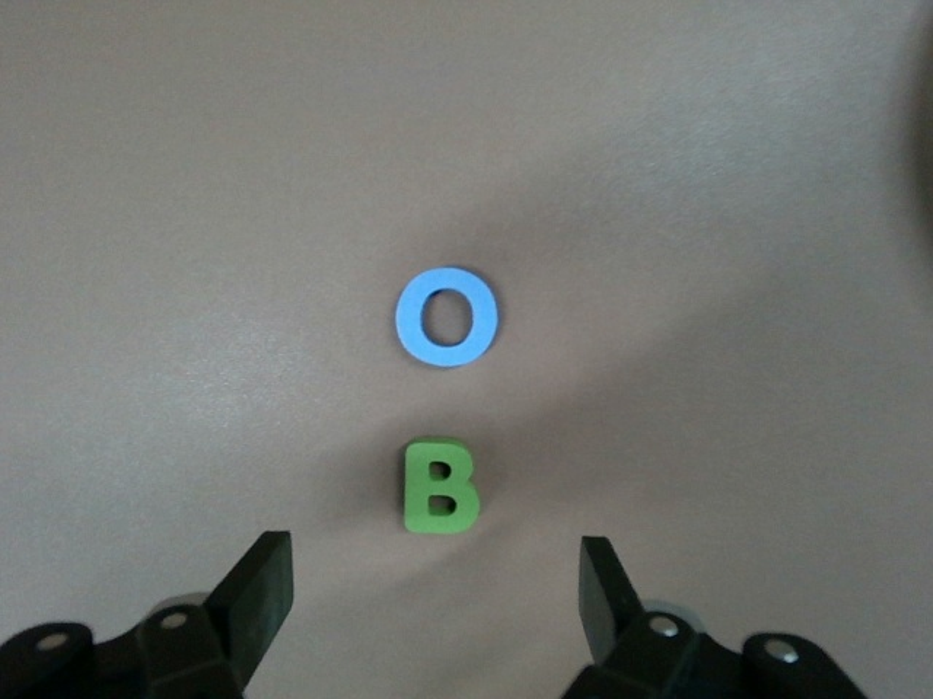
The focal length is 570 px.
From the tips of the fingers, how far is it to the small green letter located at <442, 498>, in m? around 0.03 m
